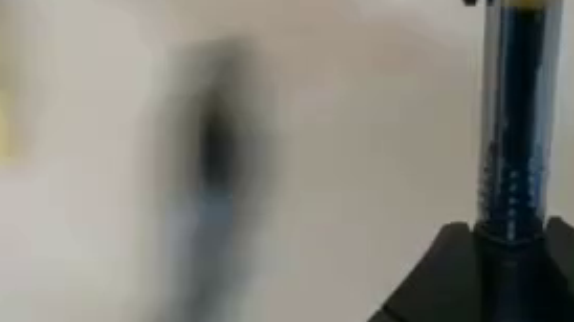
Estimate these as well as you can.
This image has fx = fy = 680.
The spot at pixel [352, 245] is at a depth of 152 mm.
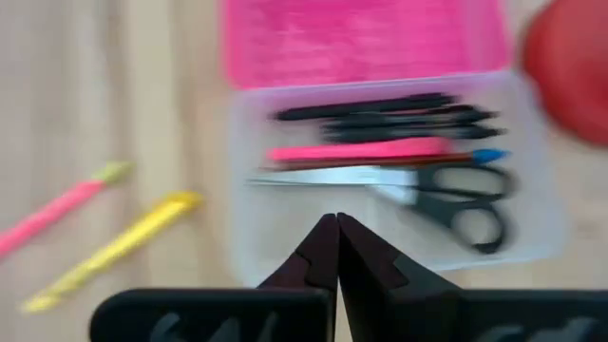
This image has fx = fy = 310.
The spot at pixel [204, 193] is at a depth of 235 mm.
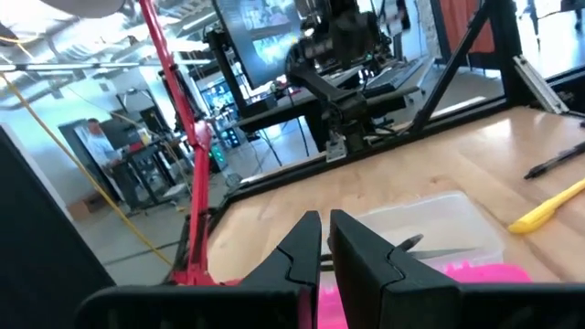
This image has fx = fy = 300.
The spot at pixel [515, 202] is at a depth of 369 mm.
